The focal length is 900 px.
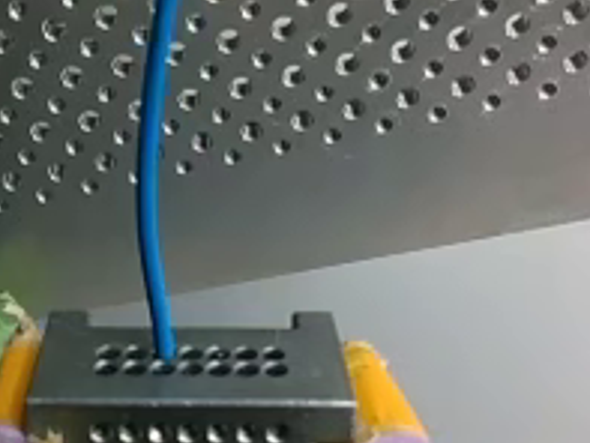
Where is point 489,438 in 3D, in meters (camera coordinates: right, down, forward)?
(0.101, 0.114, 0.491)

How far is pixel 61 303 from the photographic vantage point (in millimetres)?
404

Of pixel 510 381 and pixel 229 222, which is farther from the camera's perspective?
pixel 510 381

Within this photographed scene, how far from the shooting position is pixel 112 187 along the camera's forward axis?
36.5 centimetres

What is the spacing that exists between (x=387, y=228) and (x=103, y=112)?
13.1 centimetres

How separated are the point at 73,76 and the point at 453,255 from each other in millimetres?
183

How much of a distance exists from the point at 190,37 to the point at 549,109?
14.0 centimetres

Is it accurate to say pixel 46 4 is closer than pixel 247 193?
Yes

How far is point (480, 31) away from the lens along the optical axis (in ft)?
1.105

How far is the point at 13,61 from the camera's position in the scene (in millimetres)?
325

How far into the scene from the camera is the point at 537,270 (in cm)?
41.6

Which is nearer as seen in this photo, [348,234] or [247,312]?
[348,234]

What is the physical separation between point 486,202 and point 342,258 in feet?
0.210

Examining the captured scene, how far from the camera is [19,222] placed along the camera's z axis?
37.2cm

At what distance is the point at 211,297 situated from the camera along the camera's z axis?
41.5 cm

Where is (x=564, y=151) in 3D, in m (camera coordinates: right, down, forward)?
(0.105, -0.028, 0.375)

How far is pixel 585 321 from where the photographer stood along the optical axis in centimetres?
43.9
